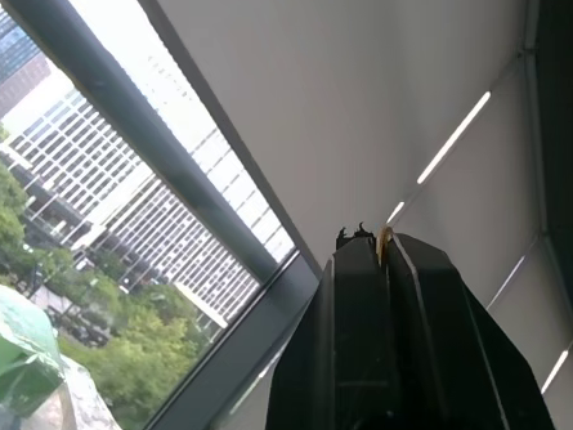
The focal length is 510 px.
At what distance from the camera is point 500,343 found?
6.6cm

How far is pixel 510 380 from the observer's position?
61 millimetres

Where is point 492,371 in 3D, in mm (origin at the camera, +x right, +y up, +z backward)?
(26, -20, -62)

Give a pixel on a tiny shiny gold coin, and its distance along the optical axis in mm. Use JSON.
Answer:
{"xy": [383, 246], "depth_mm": 91}

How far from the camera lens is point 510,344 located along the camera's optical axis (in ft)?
0.217

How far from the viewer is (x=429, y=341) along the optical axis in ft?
0.207

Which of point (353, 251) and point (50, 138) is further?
point (50, 138)

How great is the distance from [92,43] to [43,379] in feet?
3.401

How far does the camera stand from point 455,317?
0.219 feet

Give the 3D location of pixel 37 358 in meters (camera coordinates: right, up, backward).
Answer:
(-0.227, -0.132, -0.477)

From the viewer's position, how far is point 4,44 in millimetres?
1245

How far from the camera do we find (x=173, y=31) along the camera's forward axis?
1195mm

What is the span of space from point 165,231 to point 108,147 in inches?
13.65

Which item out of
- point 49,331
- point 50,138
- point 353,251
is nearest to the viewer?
point 353,251

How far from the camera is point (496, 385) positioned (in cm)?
6.0
